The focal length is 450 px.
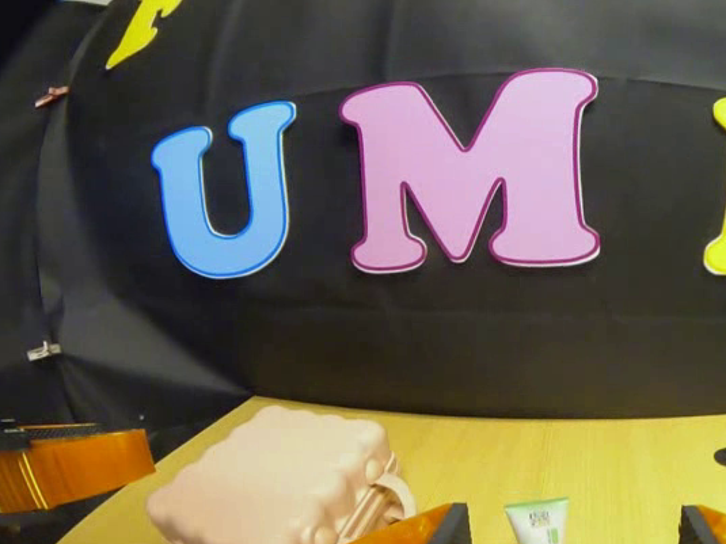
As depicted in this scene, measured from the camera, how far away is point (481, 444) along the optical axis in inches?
25.38

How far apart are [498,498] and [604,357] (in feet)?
0.958

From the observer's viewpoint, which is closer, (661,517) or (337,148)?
(661,517)

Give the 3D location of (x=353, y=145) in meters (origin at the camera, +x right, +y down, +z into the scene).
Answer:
(-0.028, -0.212, 0.648)

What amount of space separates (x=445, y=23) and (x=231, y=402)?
3.120ft

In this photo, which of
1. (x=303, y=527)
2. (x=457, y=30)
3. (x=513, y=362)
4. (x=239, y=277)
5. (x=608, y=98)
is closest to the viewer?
(x=303, y=527)

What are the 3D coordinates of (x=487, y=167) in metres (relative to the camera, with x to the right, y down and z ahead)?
(0.160, -0.164, 0.569)

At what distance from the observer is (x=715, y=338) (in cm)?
48.1

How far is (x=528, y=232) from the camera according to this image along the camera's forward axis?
22.27 inches

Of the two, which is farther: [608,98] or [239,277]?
[239,277]

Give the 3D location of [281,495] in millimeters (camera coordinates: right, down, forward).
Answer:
(-110, 247, 403)

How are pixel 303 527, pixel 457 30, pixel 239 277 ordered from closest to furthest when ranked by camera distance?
pixel 303 527, pixel 457 30, pixel 239 277

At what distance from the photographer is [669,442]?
49.4 cm

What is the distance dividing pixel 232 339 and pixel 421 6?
0.747m

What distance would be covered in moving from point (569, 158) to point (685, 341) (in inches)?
14.17

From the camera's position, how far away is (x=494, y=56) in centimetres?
53.6

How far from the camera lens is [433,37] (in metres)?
0.566

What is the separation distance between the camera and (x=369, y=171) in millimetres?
642

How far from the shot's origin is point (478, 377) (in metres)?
0.682

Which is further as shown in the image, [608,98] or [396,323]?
[396,323]

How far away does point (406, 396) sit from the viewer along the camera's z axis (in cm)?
76.5

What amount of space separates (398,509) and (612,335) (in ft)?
1.364

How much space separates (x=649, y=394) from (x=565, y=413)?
151 mm
